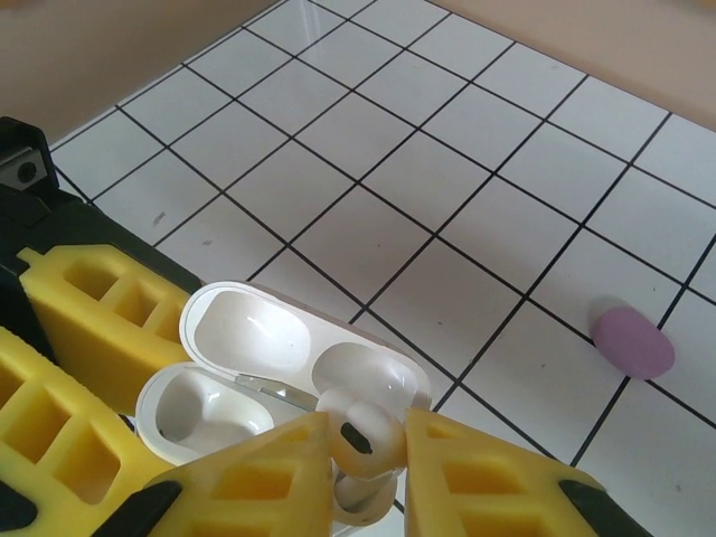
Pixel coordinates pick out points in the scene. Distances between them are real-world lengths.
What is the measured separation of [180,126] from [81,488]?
1.639 ft

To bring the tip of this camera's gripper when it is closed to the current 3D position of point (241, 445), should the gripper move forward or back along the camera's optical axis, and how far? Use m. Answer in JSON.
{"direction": "back", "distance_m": 0.018}

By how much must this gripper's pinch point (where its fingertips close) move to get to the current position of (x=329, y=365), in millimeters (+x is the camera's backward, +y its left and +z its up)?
(-7, 8, 14)

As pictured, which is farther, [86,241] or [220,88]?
[220,88]

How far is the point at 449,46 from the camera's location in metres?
0.556

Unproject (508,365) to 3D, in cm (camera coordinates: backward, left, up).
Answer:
(-35.9, -12.3, -7.5)

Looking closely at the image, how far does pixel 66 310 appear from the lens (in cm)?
9.5

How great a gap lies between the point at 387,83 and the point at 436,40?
0.336 feet

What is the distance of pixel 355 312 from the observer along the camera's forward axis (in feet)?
1.272

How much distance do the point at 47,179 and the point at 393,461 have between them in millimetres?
126

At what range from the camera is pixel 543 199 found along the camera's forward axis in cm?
43.7

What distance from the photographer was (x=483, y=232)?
42.1 cm

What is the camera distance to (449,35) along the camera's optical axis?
56.7 cm

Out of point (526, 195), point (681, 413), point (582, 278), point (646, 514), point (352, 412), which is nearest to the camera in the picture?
point (352, 412)

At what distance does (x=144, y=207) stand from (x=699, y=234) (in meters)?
0.543

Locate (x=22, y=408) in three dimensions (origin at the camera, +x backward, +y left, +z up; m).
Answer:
(-0.081, 0.062, -0.025)

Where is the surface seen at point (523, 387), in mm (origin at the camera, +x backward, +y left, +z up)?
(-350, -132, -91)

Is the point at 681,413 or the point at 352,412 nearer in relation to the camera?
the point at 352,412

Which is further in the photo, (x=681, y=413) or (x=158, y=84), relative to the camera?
(x=158, y=84)

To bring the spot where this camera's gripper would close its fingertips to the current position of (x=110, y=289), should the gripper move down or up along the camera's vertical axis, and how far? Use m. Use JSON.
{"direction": "up", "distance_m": 0.031}

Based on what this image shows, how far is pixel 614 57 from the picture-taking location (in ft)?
1.621

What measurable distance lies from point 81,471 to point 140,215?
0.416m

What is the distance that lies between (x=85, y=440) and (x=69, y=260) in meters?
0.040

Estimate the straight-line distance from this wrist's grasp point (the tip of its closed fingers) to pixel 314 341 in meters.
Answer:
0.023

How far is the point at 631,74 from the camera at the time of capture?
1.621 ft

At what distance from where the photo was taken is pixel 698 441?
325mm

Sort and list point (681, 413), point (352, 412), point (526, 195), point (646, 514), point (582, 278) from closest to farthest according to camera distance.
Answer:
1. point (352, 412)
2. point (646, 514)
3. point (681, 413)
4. point (582, 278)
5. point (526, 195)
